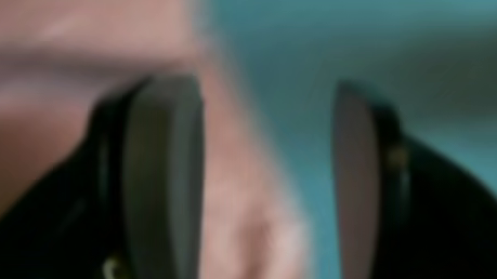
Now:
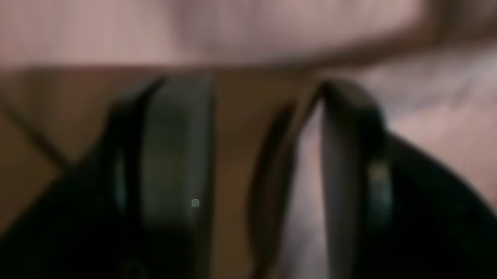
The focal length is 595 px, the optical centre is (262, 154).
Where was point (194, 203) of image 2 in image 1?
on the gripper
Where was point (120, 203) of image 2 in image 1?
on the gripper
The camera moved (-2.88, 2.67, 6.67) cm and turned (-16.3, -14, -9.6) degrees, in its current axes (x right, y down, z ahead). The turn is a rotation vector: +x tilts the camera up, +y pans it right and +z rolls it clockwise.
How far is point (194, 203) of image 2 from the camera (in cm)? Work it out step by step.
In image 1: it moves with the camera, so can't triangulate
Depth ≈ 8.7 cm
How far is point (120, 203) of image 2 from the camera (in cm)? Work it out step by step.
In image 1: it moves with the camera, so can't triangulate
Depth ≈ 8.5 cm
